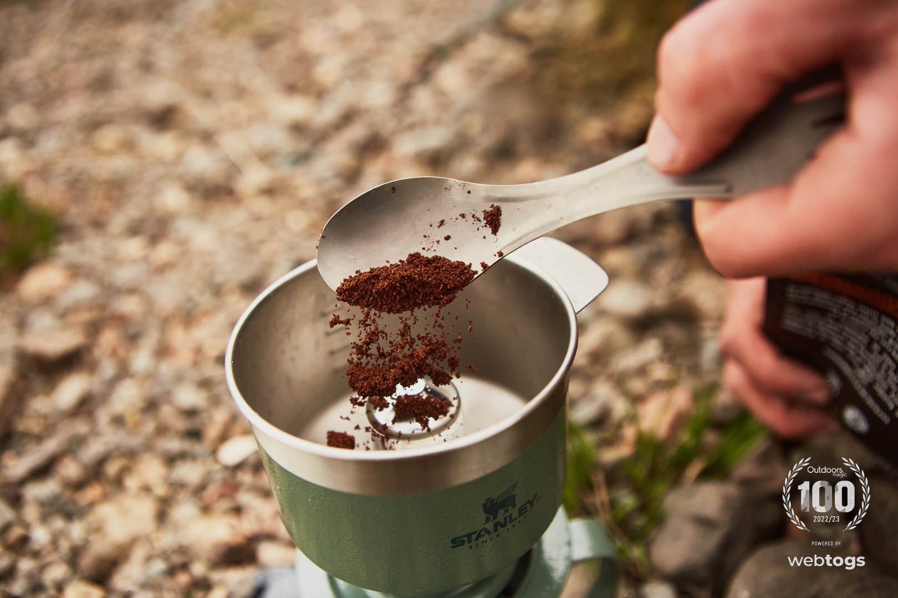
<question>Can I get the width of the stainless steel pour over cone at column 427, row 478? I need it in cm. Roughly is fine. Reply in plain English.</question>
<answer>The real width of the stainless steel pour over cone at column 427, row 478 is roughly 11cm.</answer>
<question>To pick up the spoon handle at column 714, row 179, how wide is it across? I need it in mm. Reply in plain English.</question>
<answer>The real width of the spoon handle at column 714, row 179 is roughly 20mm.</answer>
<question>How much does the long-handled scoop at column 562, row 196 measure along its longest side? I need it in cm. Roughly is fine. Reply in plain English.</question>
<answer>The estimate for the length of the long-handled scoop at column 562, row 196 is 16cm.</answer>
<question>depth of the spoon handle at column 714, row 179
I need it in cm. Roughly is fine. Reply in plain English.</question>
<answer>Relative to the camera, the spoon handle at column 714, row 179 sits at a depth of 32cm.</answer>
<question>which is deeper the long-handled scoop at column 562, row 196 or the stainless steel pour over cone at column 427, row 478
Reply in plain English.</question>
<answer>Comparing how far the long-handled scoop at column 562, row 196 and the stainless steel pour over cone at column 427, row 478 are from the camera, the farther is the long-handled scoop.</answer>
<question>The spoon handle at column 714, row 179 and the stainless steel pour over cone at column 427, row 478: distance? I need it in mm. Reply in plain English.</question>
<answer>Measured point to point, the spoon handle at column 714, row 179 and the stainless steel pour over cone at column 427, row 478 are 126mm apart.</answer>
